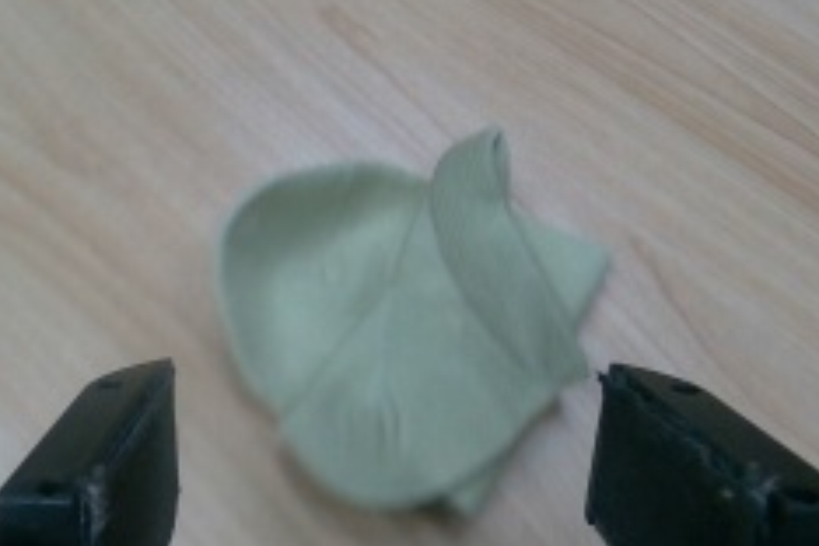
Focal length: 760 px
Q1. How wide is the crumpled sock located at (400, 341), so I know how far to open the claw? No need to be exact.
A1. 0.08 metres

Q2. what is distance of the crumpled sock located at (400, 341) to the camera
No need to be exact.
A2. 0.19 metres

